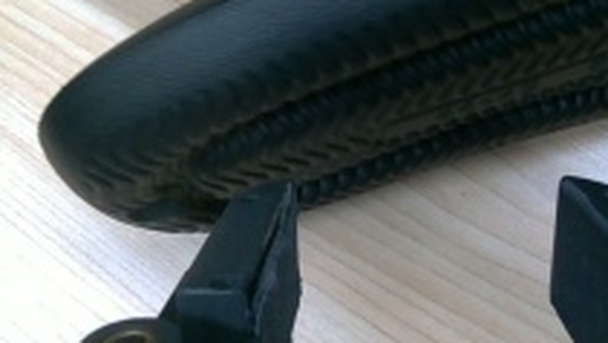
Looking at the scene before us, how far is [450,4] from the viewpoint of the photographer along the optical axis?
12.3 centimetres

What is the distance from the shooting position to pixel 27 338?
0.209 metres

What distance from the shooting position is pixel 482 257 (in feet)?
0.656

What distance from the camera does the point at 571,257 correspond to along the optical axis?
0.304ft

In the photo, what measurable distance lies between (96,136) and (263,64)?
0.042m

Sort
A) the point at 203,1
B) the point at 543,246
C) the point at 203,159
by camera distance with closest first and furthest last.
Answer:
the point at 203,1 < the point at 203,159 < the point at 543,246

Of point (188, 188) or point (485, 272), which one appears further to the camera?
point (485, 272)

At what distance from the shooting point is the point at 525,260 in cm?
19.8

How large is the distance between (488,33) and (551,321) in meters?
0.106

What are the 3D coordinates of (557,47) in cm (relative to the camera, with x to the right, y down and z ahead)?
(6.0, -2.9, 14.1)

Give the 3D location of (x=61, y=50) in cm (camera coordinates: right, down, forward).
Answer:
(-8.2, -4.2, 22.7)

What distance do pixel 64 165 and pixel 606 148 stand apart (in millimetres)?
166

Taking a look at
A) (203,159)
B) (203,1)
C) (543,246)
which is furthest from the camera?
(543,246)

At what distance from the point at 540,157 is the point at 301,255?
87 millimetres

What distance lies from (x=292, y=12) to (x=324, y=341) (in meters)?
0.114

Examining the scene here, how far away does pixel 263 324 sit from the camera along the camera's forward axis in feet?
0.252

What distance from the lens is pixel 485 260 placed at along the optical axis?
0.655 ft

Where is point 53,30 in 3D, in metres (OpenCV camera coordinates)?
(-0.086, -0.049, 0.228)

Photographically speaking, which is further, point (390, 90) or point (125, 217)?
point (125, 217)

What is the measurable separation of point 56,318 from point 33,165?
0.168 feet

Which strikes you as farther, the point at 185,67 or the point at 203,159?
the point at 203,159

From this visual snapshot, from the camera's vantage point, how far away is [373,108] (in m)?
0.148

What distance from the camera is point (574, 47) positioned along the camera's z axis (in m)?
0.143
